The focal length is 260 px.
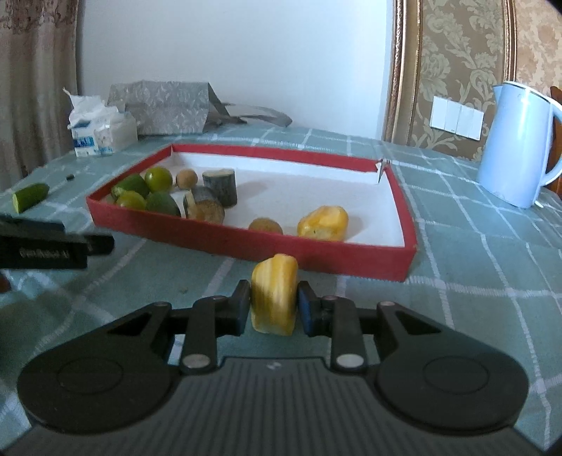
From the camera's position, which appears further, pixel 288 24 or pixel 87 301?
pixel 288 24

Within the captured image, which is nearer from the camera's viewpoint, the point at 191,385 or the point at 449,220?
the point at 191,385

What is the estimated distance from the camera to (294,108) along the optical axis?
2.512 feet

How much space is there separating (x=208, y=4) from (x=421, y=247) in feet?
3.029

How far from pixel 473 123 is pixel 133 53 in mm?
1201

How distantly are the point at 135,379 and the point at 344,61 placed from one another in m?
0.833

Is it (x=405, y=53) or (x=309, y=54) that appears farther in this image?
(x=309, y=54)

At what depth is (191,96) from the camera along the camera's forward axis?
1.685 feet

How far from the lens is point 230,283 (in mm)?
192

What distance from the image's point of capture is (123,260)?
203 millimetres

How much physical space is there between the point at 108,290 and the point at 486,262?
0.362 meters

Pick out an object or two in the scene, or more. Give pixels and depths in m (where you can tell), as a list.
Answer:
- shallow red tray (246, 242): 0.198 m
- small brown fruit (265, 225)
- pale blue kettle (520, 144)

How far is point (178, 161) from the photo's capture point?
38.5cm

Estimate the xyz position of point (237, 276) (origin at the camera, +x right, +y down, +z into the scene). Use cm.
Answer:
(-2.7, 4.2, 19.8)

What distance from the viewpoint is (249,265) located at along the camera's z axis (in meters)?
0.209

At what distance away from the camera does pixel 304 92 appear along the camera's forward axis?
0.732 metres

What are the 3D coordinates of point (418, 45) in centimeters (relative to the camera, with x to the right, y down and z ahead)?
(38.3, -46.7, 49.5)

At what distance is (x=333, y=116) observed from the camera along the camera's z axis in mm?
750
